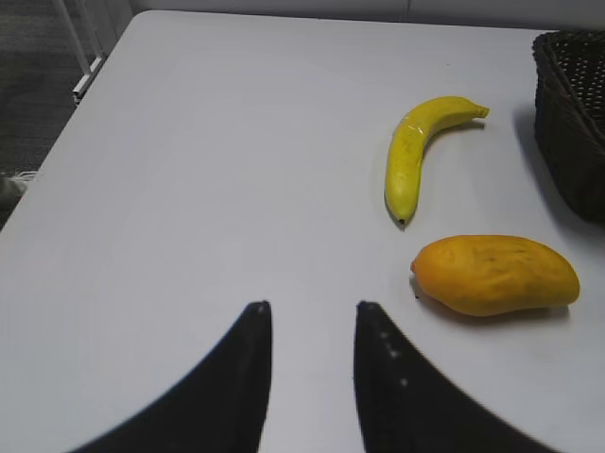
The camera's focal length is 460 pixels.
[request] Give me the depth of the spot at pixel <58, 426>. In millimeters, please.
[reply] 318 mm
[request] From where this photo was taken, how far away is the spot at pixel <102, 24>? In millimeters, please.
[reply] 719 mm
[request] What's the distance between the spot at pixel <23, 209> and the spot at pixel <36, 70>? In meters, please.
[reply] 1.746 m
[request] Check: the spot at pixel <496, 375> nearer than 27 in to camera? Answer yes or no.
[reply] Yes
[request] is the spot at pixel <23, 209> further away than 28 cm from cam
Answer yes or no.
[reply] Yes
